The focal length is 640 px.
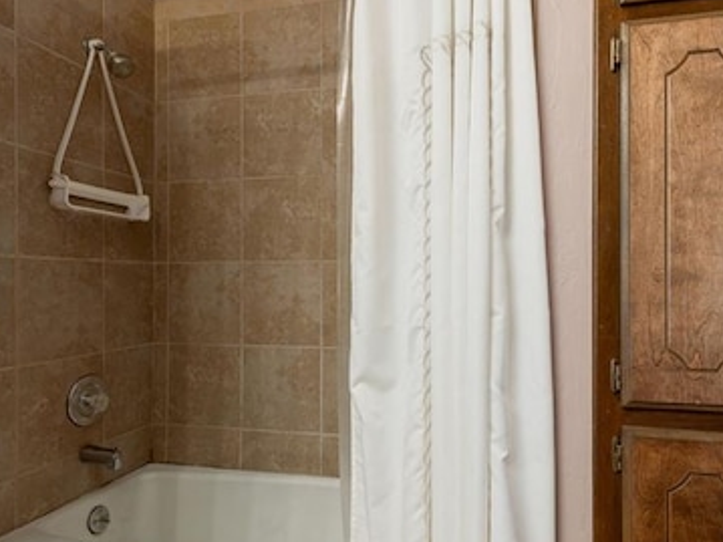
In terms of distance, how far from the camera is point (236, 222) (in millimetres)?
2428

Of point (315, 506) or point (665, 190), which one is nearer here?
point (665, 190)

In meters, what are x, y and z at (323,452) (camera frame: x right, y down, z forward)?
(-0.13, 0.66, 2.34)

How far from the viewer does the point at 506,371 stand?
47.3 inches

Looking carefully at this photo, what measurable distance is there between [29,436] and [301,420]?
2.85 feet

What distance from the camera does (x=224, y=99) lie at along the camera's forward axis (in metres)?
2.44

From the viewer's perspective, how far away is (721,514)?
1.04 m

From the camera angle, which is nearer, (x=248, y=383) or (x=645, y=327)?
(x=645, y=327)

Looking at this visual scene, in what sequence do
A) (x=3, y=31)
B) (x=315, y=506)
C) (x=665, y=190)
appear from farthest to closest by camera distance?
1. (x=315, y=506)
2. (x=3, y=31)
3. (x=665, y=190)

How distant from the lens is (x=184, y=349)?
8.24 ft

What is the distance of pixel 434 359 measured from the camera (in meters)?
1.26

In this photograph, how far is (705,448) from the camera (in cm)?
105

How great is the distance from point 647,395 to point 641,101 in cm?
51

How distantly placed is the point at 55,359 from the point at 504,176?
1549 millimetres

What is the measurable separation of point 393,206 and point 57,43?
1.39 metres

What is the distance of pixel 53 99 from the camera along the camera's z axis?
206cm

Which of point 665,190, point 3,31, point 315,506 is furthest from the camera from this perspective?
point 315,506

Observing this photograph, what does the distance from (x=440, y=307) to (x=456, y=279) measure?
7 cm

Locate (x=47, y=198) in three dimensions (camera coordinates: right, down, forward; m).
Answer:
(-0.96, -0.22, 2.03)

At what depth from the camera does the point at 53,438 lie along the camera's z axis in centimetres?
203

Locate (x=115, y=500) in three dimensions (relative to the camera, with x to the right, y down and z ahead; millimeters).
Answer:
(-833, 785, 2228)

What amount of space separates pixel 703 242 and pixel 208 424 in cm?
194

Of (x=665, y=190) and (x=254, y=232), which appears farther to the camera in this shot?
(x=254, y=232)
